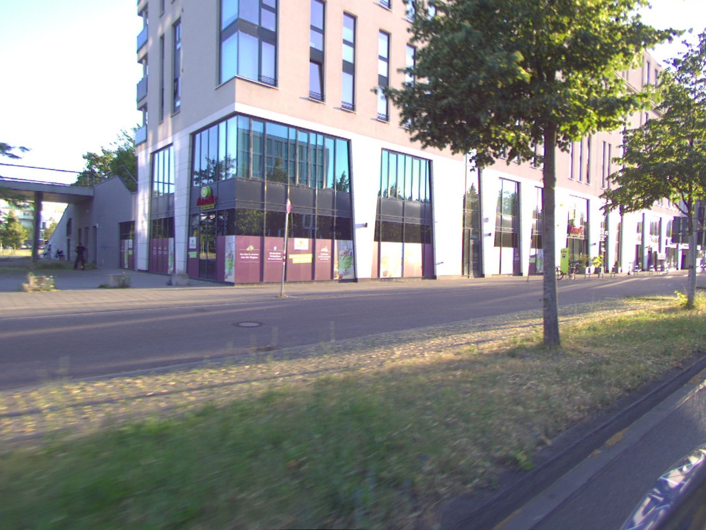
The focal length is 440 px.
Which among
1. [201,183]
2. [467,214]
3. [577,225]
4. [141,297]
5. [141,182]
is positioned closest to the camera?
[141,297]

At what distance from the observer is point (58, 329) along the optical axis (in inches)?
320

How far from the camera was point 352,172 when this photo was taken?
21.7 meters

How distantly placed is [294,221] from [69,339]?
498 inches

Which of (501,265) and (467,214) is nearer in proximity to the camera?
(467,214)

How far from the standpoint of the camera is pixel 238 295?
14.2 m

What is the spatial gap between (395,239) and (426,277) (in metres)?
3.48

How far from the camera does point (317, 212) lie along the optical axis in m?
20.2

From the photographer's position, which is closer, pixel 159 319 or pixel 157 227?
pixel 159 319

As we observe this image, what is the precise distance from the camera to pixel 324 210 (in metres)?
20.6

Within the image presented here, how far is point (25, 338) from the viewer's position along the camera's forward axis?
24.1 ft

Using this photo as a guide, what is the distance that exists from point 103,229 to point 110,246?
2527 mm

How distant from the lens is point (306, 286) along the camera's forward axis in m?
18.0

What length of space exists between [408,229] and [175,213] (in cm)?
1259

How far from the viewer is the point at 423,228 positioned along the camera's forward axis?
25.8 m

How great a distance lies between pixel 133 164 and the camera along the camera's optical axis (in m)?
28.1

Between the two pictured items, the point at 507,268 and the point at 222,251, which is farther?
the point at 507,268

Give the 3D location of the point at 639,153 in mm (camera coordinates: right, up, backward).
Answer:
(8077, 3032, -12993)

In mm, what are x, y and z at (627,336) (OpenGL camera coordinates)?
(4606, -1152, -7742)

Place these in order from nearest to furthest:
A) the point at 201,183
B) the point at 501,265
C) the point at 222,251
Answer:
1. the point at 222,251
2. the point at 201,183
3. the point at 501,265

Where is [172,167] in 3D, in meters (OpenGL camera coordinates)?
(-9.27, 4.82, -21.82)

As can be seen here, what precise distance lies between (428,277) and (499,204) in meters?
8.84

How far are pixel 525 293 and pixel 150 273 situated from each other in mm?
19724
